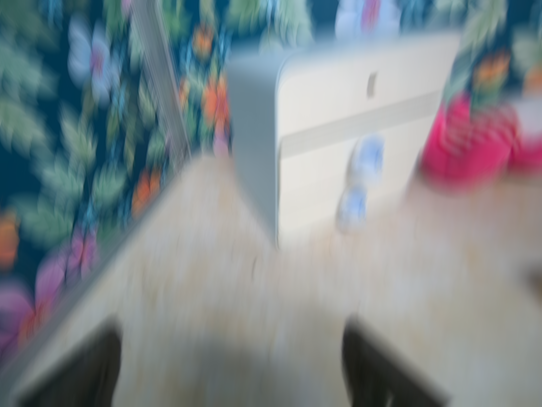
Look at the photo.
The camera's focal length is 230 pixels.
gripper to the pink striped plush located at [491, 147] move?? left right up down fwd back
26.4 centimetres right, then 2.9 centimetres up, then 17.5 centimetres forward

